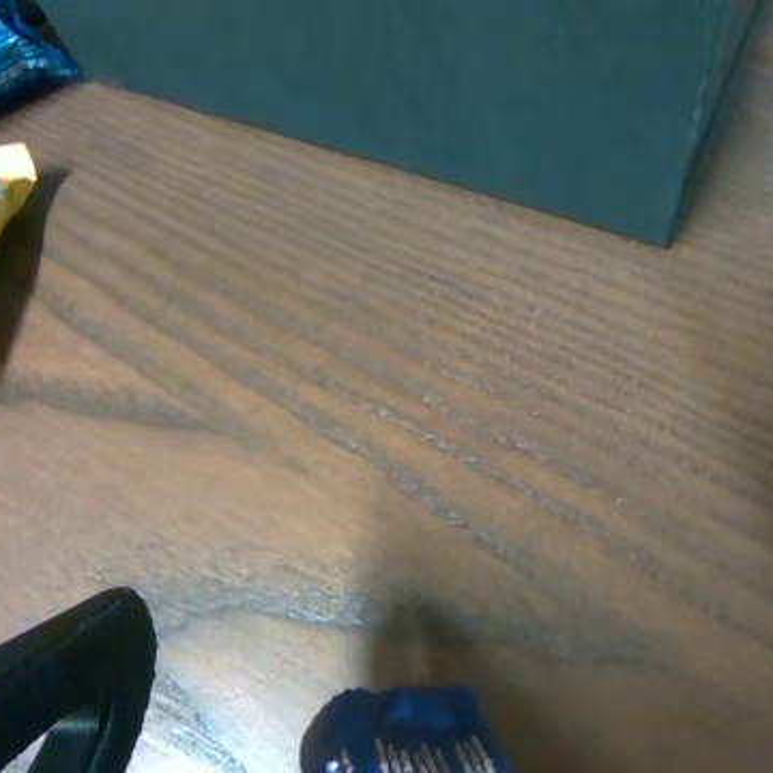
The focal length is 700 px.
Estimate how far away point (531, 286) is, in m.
0.185
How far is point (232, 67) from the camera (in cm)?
19.9
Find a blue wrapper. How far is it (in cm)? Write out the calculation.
Pixel: (411, 731)
Edge pixels: (308, 730), (488, 730)
Apparent size = 488 - 308 = 180 px
Real size ~ 3.1 cm
Distance from the camera = focal length * real size / apparent size = 700 * 3.1 / 180 = 12.1 cm
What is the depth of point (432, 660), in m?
0.142
